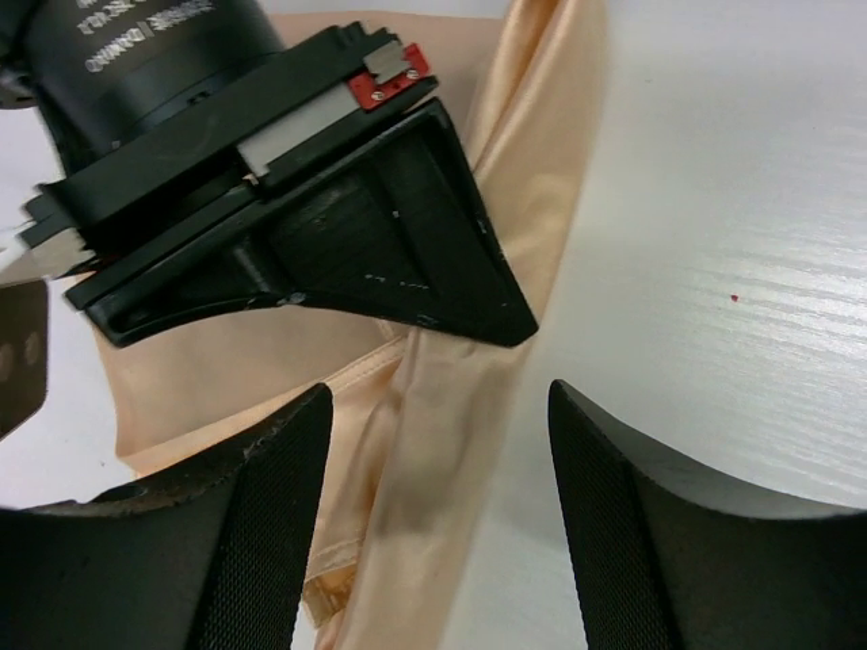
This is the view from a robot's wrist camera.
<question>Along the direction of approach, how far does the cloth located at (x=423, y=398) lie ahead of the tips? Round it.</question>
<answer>1 cm</answer>
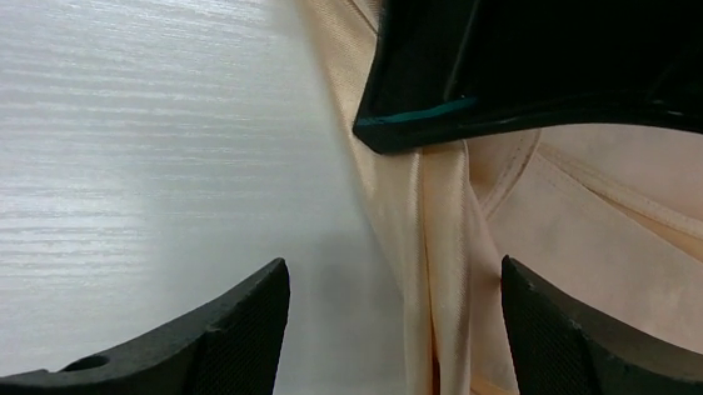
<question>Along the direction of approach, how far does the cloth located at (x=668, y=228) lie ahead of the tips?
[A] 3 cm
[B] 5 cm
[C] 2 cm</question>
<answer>[B] 5 cm</answer>
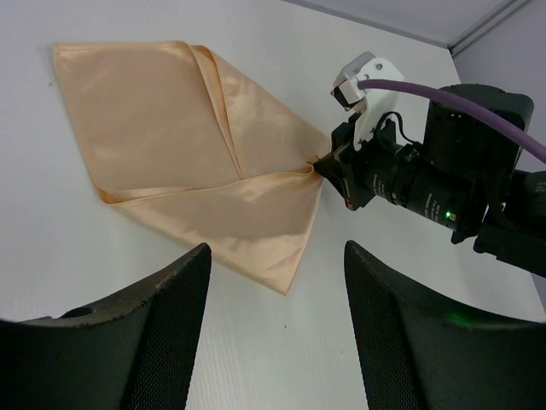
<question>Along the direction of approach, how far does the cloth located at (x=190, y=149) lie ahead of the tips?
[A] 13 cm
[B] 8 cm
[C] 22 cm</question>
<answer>[C] 22 cm</answer>
